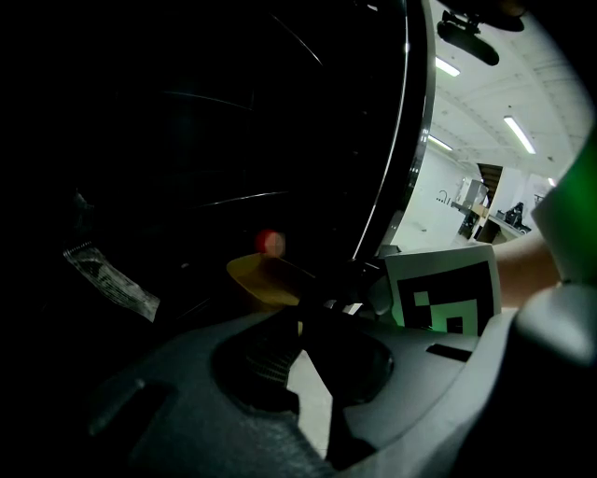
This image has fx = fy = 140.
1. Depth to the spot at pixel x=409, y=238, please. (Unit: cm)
148.6 centimetres.
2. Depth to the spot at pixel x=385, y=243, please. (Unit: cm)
25.0 centimetres.
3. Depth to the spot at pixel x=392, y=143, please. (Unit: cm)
17.1 centimetres.
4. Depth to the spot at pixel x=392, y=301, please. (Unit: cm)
8.0 centimetres.
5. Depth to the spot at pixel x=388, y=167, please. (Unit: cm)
19.3 centimetres.
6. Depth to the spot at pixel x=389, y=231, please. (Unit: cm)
23.6 centimetres.
